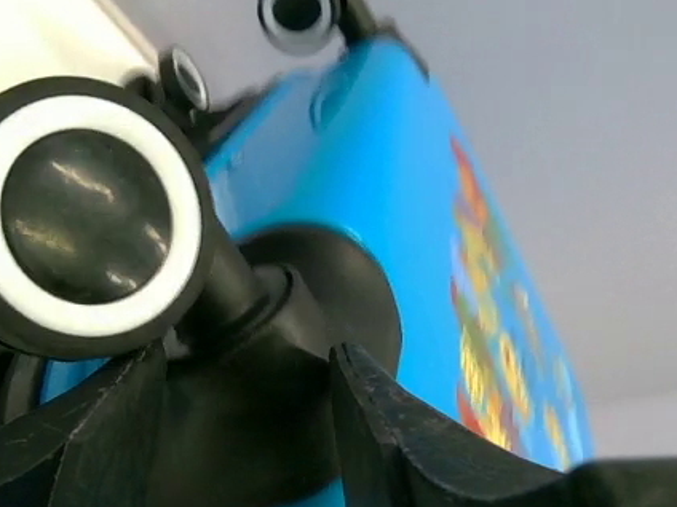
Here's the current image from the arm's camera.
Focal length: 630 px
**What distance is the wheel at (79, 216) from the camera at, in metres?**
about 0.110 m

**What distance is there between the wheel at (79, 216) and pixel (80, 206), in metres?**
about 0.002 m

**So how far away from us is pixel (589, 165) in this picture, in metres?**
about 0.663 m

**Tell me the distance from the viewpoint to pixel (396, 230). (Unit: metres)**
about 0.239 m

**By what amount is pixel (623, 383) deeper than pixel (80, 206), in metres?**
about 0.839 m

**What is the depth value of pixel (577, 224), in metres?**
about 0.723 m

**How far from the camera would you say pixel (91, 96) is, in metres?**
about 0.116 m

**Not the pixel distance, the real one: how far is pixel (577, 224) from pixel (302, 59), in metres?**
about 0.360 m

